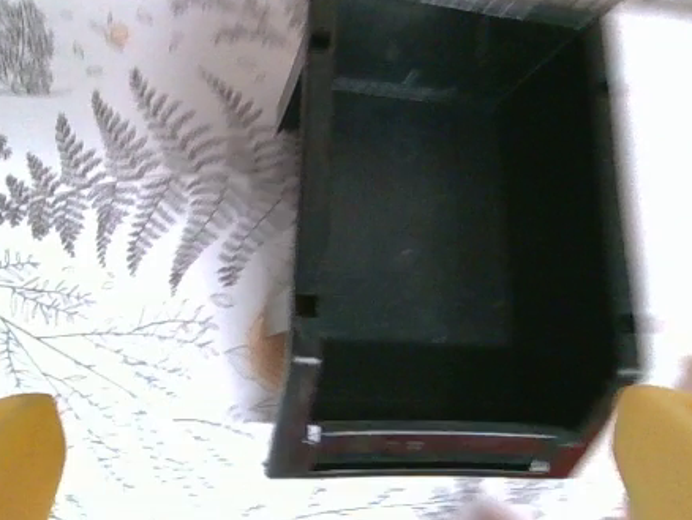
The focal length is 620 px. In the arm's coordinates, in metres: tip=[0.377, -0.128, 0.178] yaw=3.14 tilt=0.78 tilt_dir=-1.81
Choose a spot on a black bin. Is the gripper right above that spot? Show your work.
Black bin: pixel (447, 207)
Spot straight below the gripper: (243, 398)
Gap right in the picture ≈ 0.092 m
Gap up in the picture ≈ 0.082 m
Picture right, in the arm's axes = (cos(yaw), sin(yaw)) = (cos(3.14), sin(3.14)) = (-1.000, 0.002)
Picture up, in the arm's axes = (-sin(yaw), cos(yaw)) = (-0.002, -1.000)
Move = gap right × picture right + gap up × picture up = 0.092 × (-1.000, 0.002) + 0.082 × (-0.002, -1.000) = (-0.092, -0.082) m
New position = tip + move = (0.377, -0.128) + (-0.092, -0.082) = (0.285, -0.210) m
Distance to move = √((-0.092)² + (-0.082)²) = 0.123 m
Lined up (within 0.02 m)? 0.123 ≥ 0.02, so no
